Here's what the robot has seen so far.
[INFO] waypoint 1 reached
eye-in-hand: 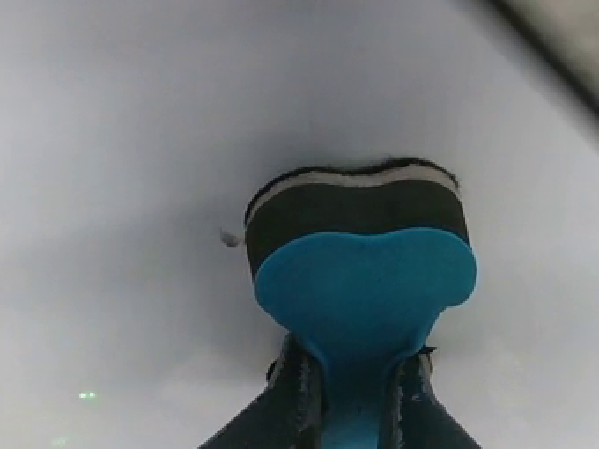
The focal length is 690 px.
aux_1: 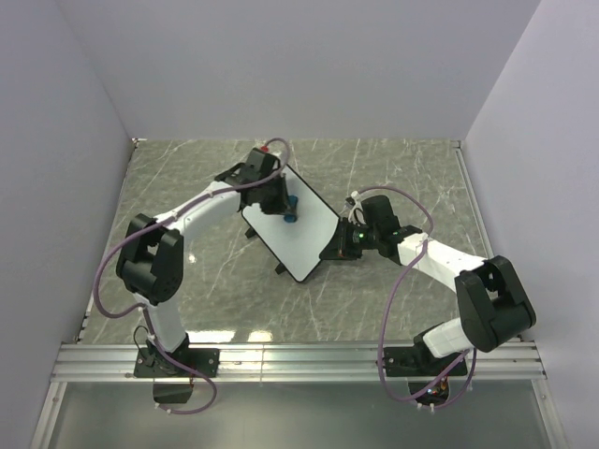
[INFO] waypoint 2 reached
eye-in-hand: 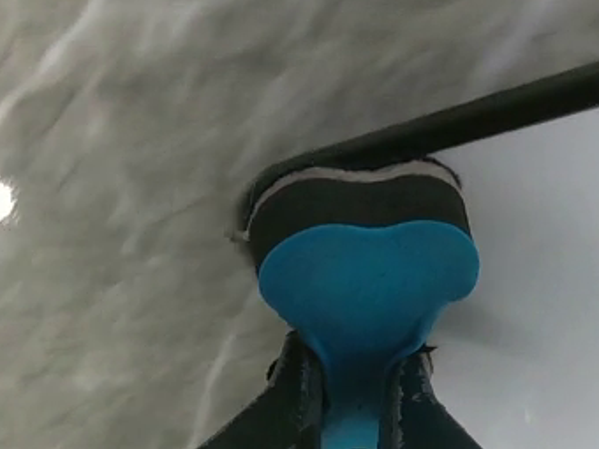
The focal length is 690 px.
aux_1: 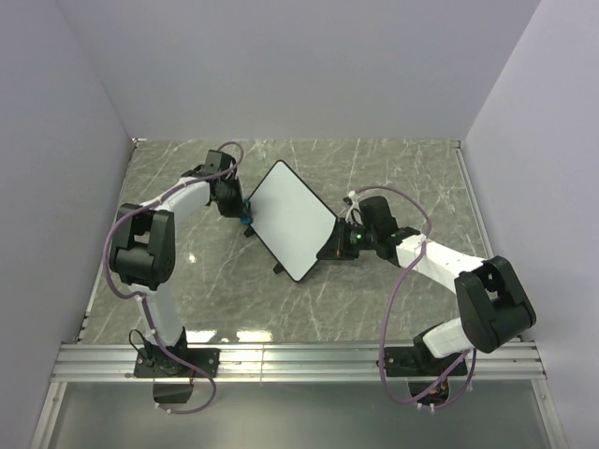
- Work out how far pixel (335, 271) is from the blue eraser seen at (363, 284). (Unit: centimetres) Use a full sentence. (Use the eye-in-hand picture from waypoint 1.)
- The distance of pixel (335, 271) from the blue eraser seen at (363, 284) is about 0.6cm.
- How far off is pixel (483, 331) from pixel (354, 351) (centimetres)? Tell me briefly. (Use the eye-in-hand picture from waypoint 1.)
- Taking depth into account, pixel (354, 351) and pixel (483, 331) are 4.2cm apart.
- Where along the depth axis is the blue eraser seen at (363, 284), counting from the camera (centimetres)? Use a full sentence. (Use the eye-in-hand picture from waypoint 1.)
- The blue eraser seen at (363, 284) appears at a camera distance of 11.7cm.
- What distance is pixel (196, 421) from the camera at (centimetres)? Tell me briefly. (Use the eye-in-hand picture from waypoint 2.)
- The image puts pixel (196, 421) at a depth of 19.7cm.
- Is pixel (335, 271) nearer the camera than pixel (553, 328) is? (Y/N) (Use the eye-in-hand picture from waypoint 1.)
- Y
